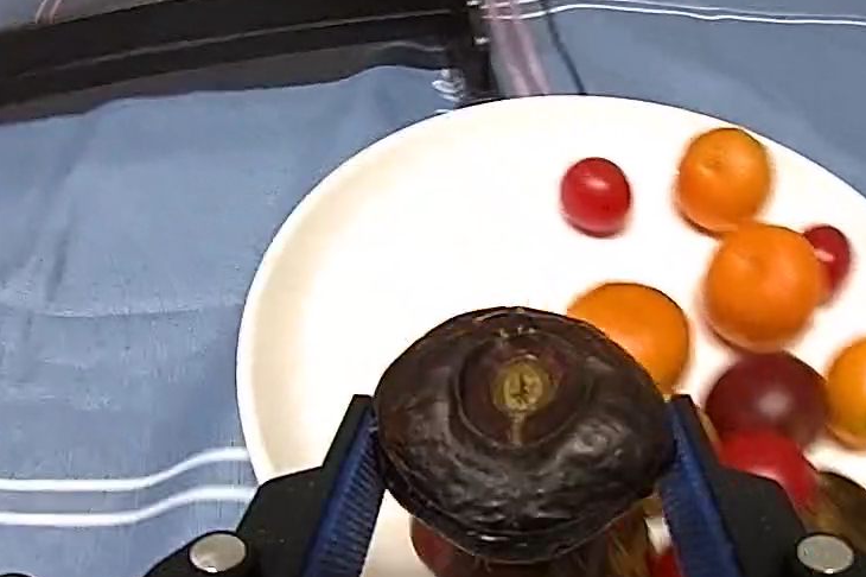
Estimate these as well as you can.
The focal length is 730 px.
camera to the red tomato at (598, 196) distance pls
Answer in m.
Depth: 0.285 m.
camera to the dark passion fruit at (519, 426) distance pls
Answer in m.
Depth: 0.105 m.
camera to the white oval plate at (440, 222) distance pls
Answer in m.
Depth: 0.287 m.
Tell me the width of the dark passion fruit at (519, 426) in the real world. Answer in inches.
About 1.6 in.
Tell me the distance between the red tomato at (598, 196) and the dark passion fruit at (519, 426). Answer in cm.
They're about 18.8 cm apart.
